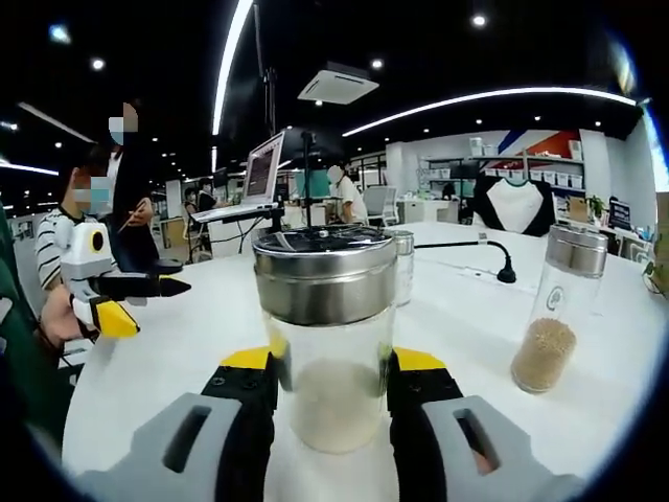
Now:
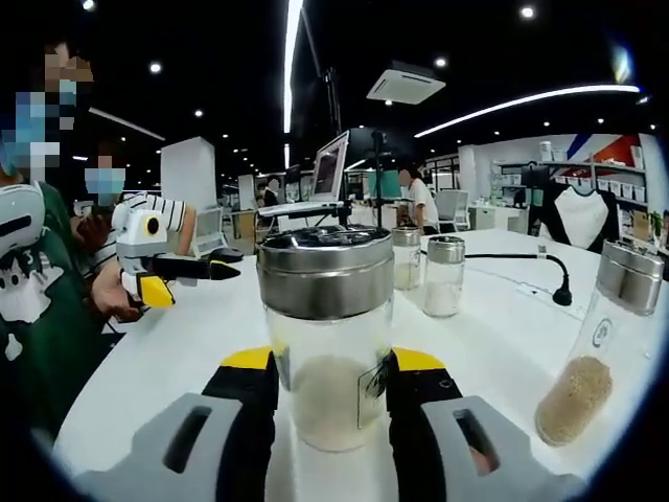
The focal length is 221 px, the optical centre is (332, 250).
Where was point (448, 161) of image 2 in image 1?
[375, 158]
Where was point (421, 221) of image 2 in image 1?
[350, 217]
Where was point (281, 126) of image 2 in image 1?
[210, 128]
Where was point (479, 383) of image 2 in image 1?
[452, 356]
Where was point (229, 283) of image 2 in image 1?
[180, 299]
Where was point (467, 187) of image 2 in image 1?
[394, 183]
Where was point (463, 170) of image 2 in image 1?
[390, 167]
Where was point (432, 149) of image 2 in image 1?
[359, 147]
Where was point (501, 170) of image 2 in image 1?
[429, 166]
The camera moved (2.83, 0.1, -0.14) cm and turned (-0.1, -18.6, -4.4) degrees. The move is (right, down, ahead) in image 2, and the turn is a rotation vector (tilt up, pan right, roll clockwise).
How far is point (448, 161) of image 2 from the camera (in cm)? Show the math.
In image 1: (375, 158)
Lens distortion: too large to triangulate
Depth by eye ≈ 487.2 cm
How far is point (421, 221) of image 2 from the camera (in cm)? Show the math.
In image 1: (350, 217)
Lens distortion: small
With the camera's turn undone = (350, 217) rotated by (0.1, 18.6, 4.4) degrees = (430, 218)
Parallax in x = 430 - 421 = 9 px, too small to triangulate
Depth by eye ≈ 212.6 cm
